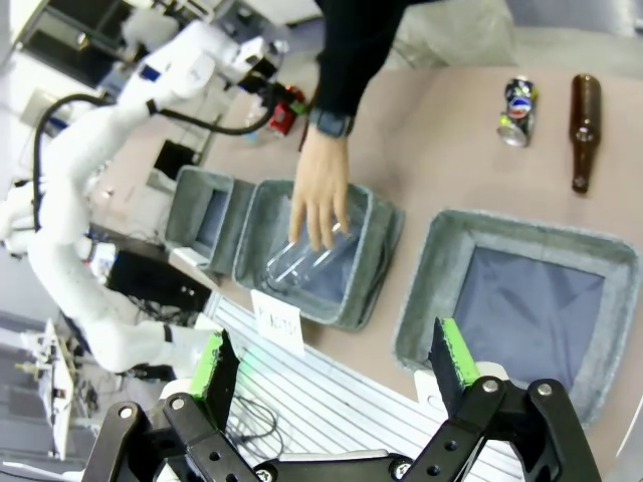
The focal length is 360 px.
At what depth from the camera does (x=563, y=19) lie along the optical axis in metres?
1.309

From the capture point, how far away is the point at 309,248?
718 mm

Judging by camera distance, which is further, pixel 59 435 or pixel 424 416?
pixel 59 435

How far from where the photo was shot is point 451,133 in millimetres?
596

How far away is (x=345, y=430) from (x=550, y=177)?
0.625m

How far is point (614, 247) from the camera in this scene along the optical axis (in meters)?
0.323

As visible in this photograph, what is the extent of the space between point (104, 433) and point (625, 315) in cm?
46.5

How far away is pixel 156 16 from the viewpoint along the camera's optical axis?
401.1 cm

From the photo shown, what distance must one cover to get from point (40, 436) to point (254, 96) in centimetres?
399.1

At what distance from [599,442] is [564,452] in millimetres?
434

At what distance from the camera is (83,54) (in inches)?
162.49

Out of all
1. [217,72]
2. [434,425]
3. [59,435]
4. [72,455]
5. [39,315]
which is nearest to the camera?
[434,425]

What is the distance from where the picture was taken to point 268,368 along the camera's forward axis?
0.888m

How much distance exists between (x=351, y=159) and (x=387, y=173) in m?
0.099

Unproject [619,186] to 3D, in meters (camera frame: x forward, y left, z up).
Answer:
(0.393, -0.425, 0.087)

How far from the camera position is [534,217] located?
0.471m

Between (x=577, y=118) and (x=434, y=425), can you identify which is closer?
(x=577, y=118)

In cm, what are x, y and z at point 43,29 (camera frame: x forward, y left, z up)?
(355.2, 413.0, 323.9)

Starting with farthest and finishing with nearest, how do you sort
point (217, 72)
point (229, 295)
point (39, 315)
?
point (39, 315), point (229, 295), point (217, 72)

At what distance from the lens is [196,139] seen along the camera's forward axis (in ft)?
8.284

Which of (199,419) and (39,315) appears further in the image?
(39,315)

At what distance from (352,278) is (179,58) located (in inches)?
23.29

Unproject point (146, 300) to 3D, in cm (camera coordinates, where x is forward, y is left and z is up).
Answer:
(187.5, 98.1, -29.8)
